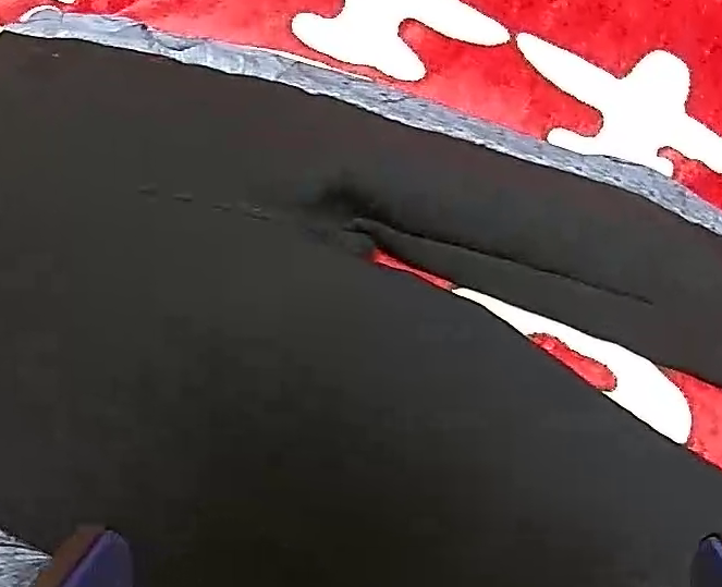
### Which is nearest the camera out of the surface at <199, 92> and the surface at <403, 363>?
The surface at <403, 363>.

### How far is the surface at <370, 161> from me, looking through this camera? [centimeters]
31.8 cm.

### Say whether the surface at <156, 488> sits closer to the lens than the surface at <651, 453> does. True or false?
True.

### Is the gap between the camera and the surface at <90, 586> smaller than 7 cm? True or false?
False.

